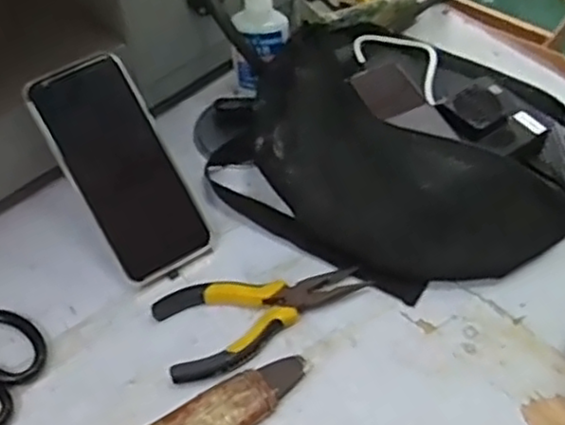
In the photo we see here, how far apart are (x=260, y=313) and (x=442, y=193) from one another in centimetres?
16.1

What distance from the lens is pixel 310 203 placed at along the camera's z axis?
0.516 metres

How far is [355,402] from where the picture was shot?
45.3 cm

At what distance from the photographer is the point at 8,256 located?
0.529 metres

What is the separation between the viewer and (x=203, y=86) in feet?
2.123

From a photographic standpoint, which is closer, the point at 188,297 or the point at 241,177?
the point at 188,297

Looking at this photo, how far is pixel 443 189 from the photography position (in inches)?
20.33

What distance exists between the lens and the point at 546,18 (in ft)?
6.937

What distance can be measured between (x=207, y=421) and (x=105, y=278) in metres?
0.145

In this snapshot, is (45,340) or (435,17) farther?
(435,17)

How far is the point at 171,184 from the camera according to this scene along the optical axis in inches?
20.53

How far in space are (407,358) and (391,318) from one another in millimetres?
33

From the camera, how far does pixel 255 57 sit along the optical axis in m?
0.588

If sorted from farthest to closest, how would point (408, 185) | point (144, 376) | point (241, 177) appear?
point (241, 177) → point (408, 185) → point (144, 376)

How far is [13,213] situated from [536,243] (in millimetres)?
412

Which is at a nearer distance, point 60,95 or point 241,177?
point 60,95

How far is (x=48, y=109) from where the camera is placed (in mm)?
502

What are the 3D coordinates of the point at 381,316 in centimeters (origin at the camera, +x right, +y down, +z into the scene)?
(7.2, 7.6, 49.6)

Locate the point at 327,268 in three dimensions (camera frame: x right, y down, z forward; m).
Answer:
(0.034, 0.044, 0.520)

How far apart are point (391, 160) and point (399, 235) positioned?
55mm

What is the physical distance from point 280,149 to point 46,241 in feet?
0.643

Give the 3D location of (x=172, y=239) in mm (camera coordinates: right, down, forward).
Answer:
(-83, 21, 516)

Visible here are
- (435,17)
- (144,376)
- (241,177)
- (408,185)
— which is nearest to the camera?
(144,376)
